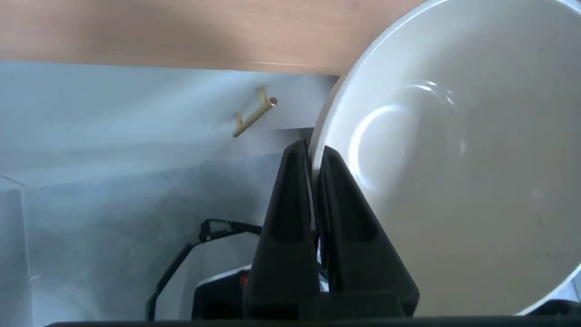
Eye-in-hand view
> Check whether the distance from the camera to the spot at pixel (67, 291) is below 46 cm.
a. No
b. Yes
a.
> How far is the spot at pixel (83, 302) located from the spot at pixel (428, 245)?
a. 94 cm
b. 45 cm
a.
> what is distance of the spot at pixel (83, 302) to the camera
a. 613 cm
b. 79 cm
c. 156 cm
d. 310 cm
b.
> Can you measure the spot at pixel (103, 296) to the spot at pixel (137, 49)?
a. 86 cm
b. 59 cm
a.
> How far into the scene is the spot at pixel (490, 145), counting from the camera?
a. 16 cm
b. 7 cm
c. 3 cm
d. 35 cm
a.
> Hey, which is nearer the camera, the spot at pixel (428, 245) or the spot at pixel (124, 210)?
a. the spot at pixel (428, 245)
b. the spot at pixel (124, 210)
a.
